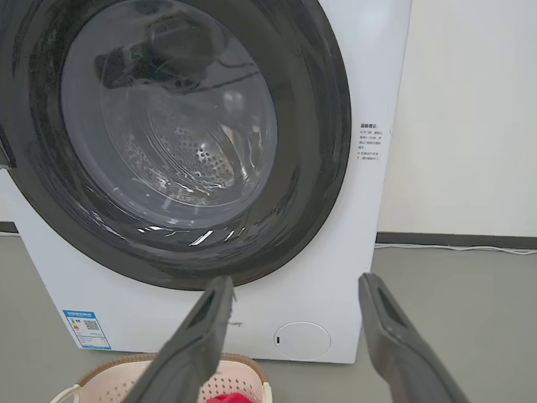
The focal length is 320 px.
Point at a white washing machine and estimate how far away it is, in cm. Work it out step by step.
Location: (189, 114)
Opposite edges: (1, 181), (382, 181)
Apparent span = 382 - 1 = 381 px
Physical span ≈ 57.3 cm
Depth = focal length × physical span / apparent span = 320 × 57.3 / 381 = 48.1 cm
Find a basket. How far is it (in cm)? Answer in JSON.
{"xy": [99, 392], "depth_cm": 48.3}
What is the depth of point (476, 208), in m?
0.897
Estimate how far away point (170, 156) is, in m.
0.480
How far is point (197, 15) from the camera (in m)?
0.353
